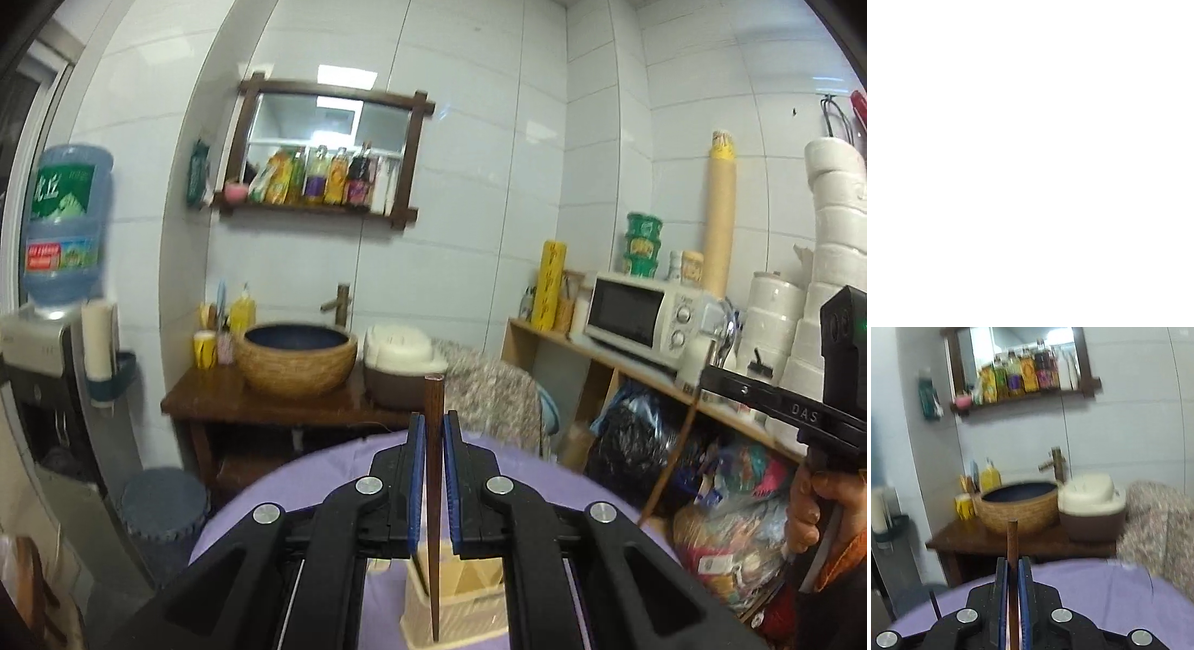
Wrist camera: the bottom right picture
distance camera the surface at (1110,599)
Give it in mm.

about 552 mm

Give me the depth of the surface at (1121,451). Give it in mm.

about 1192 mm

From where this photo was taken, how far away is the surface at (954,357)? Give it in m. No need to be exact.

about 1.23 m

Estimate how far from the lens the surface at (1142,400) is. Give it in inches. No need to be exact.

about 43 in

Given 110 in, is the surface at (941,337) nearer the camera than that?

yes

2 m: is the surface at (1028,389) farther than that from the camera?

no

